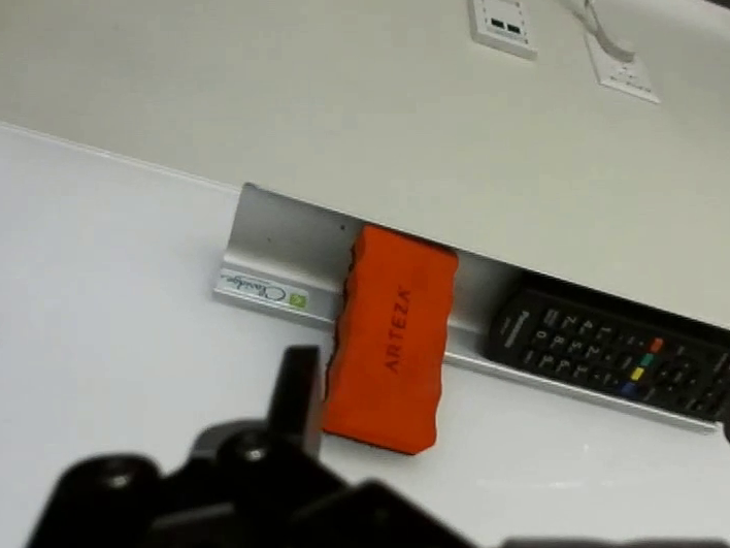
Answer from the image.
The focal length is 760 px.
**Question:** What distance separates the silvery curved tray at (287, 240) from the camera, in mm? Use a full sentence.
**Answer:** From the lens, the silvery curved tray at (287, 240) is about 417 millimeters away.

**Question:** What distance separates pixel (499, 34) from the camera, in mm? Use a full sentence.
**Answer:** From the lens, pixel (499, 34) is about 730 millimeters away.

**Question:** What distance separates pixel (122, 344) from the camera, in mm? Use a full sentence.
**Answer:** From the lens, pixel (122, 344) is about 383 millimeters away.

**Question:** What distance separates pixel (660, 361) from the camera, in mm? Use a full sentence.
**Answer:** From the lens, pixel (660, 361) is about 425 millimeters away.

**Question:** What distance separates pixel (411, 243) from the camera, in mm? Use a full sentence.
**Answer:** From the lens, pixel (411, 243) is about 406 millimeters away.

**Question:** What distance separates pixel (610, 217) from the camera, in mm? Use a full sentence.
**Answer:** From the lens, pixel (610, 217) is about 593 millimeters away.

